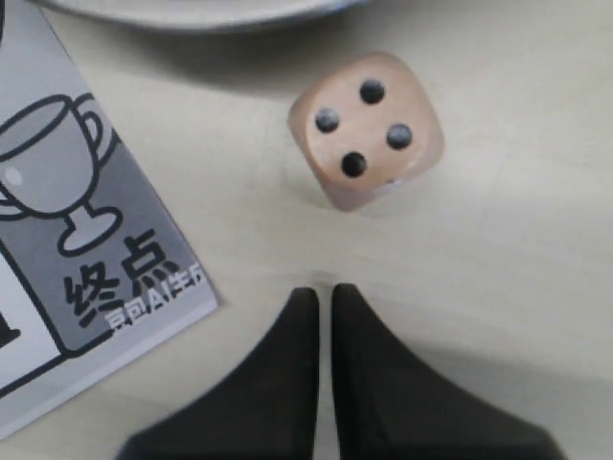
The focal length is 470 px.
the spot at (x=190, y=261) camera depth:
13.8 cm
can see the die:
yes
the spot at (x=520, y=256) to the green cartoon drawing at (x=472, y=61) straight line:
not visible
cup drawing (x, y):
(x=86, y=239)
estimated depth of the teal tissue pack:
teal tissue pack not found
